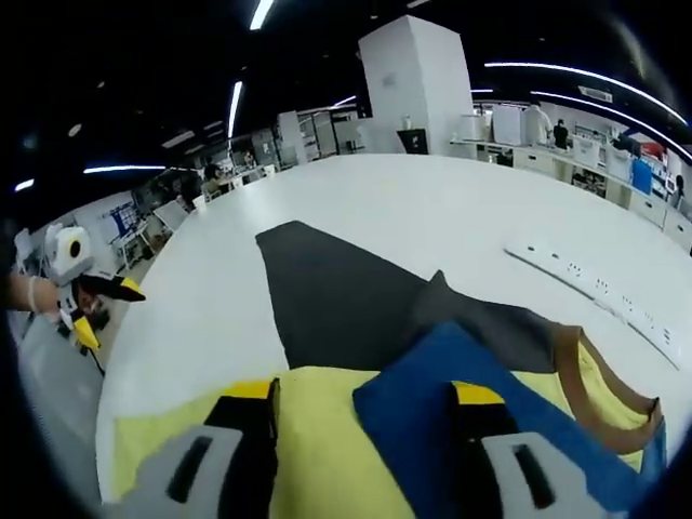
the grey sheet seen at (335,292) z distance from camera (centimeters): 22.1
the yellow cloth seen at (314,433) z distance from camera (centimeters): 10.9
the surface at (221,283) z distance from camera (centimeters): 27.7
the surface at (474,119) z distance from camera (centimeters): 166.8
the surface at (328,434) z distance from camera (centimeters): 10.8
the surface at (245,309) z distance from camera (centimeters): 22.2
